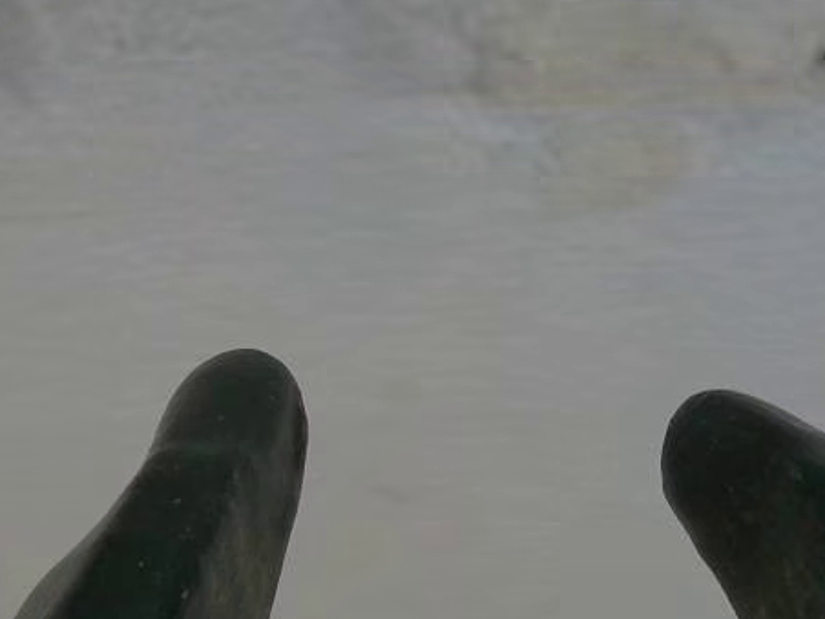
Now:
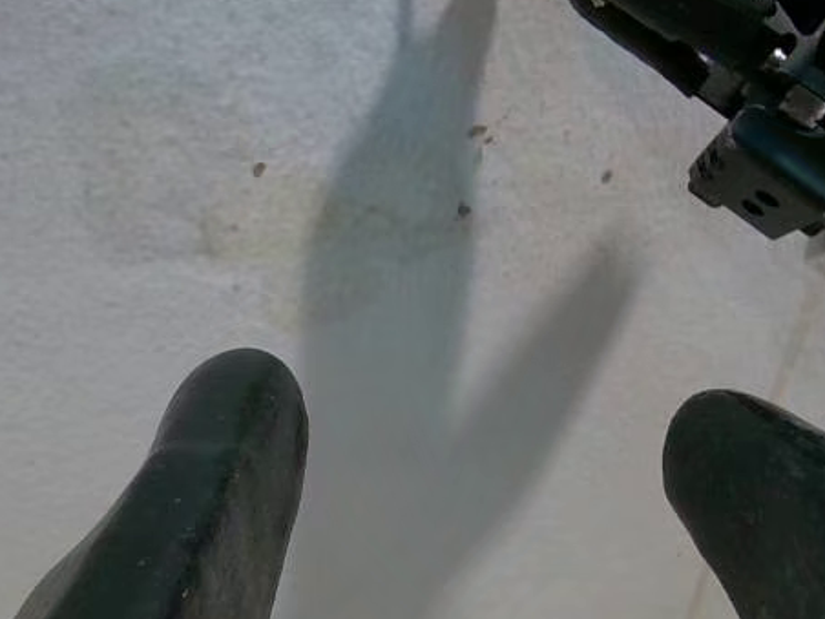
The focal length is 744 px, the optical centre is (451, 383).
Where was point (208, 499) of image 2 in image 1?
on the gripper
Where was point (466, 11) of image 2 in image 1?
out of view
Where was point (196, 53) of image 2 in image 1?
out of view
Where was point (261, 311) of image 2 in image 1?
[535, 185]
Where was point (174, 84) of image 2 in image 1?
out of view
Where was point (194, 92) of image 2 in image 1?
out of view
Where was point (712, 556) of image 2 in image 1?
on the gripper
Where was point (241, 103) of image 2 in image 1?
out of view
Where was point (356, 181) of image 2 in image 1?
out of view
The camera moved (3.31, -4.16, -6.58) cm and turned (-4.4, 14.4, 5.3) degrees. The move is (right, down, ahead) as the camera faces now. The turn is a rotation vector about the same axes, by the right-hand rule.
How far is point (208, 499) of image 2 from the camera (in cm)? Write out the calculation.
Match in image 1: it moves with the camera, so can't triangulate
Estimated depth ~ 6.7 cm
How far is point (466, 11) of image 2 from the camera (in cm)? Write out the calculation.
Match in image 1: out of view, so can't triangulate
Estimated depth ~ 21.9 cm
